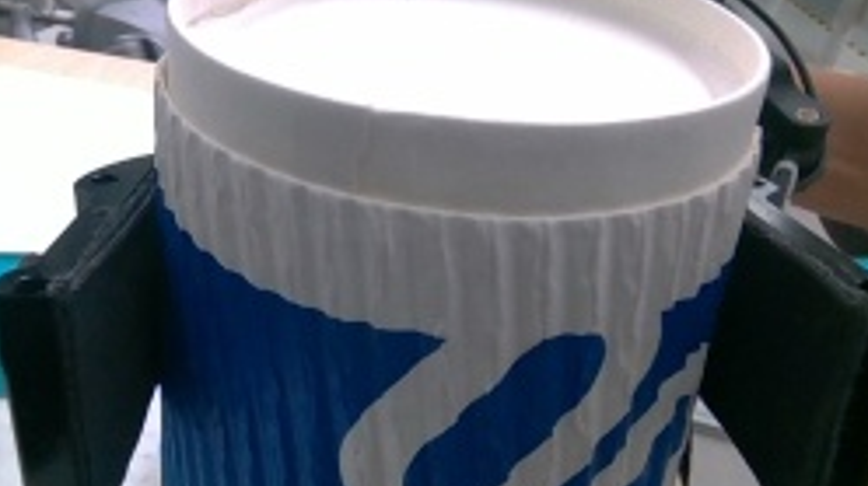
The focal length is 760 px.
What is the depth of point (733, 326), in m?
0.086
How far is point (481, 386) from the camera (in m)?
0.066
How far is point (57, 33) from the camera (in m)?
2.410
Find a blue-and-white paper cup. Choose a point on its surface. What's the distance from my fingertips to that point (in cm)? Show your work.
Where the fingertips would meet: pixel (416, 241), depth ≈ 11.2 cm
Blue-and-white paper cup: pixel (456, 110), depth ≈ 6.1 cm
Forward = object depth − fingertip depth = 6.1 − 11.2 = -5.1 cm
Right of the fingertips ≈ -0.2 cm
Down from the fingertips ≈ -1.4 cm
Straight-line distance = √(forward² + right² + down²) = √((-5.1)² + (-0.2)² + (-1.4)²) = 5.3 cm
